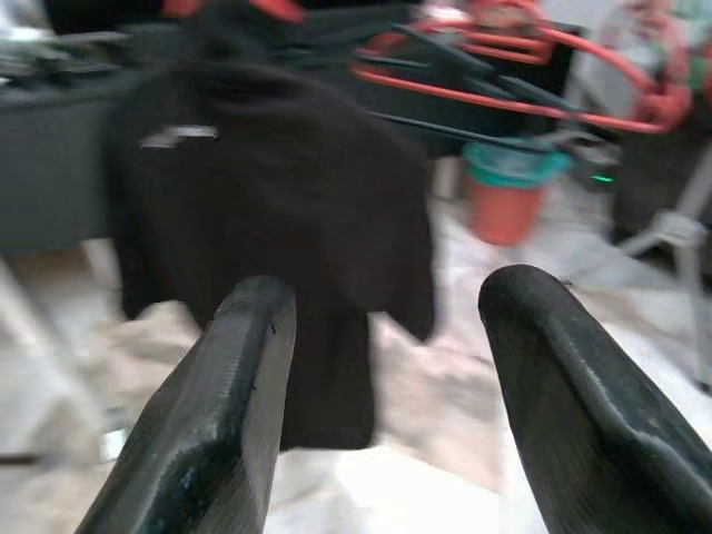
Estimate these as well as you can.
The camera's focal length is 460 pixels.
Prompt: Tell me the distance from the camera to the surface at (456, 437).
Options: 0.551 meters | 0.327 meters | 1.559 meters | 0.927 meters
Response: 0.927 meters

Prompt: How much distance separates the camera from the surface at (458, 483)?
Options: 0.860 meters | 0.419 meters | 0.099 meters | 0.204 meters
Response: 0.860 meters

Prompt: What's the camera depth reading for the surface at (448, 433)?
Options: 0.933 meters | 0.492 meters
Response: 0.933 meters

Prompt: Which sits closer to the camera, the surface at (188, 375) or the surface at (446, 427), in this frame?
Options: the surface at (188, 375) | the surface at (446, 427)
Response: the surface at (188, 375)

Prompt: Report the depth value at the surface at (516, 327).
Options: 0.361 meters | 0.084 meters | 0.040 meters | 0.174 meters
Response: 0.084 meters

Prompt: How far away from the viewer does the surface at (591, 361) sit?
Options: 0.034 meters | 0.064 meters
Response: 0.064 meters

